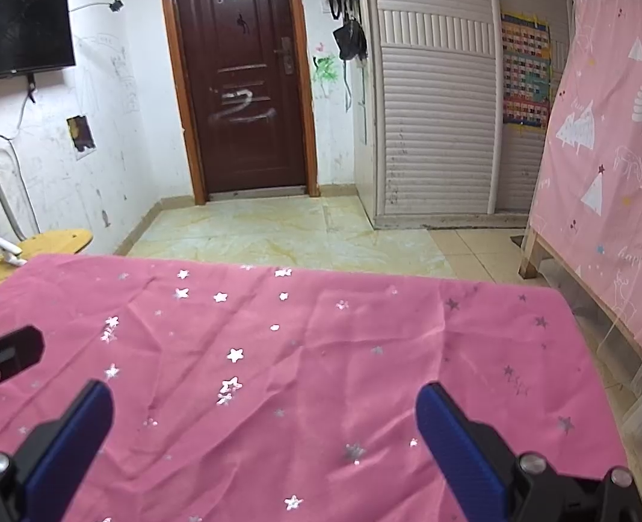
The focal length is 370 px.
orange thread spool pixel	No orange thread spool in this image
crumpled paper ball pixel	Not in view
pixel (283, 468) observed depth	0.5 feet
